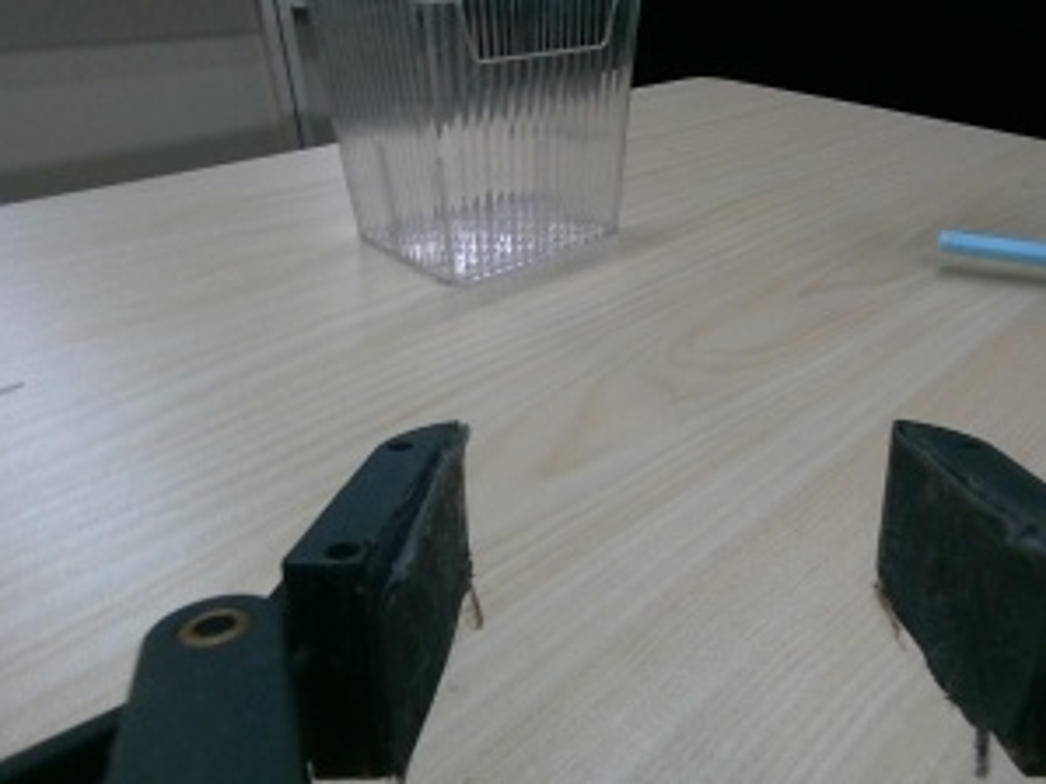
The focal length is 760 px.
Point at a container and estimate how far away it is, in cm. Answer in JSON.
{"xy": [477, 85], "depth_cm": 26.9}
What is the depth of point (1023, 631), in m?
0.07
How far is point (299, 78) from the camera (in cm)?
136.9
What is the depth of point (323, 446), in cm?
20.7
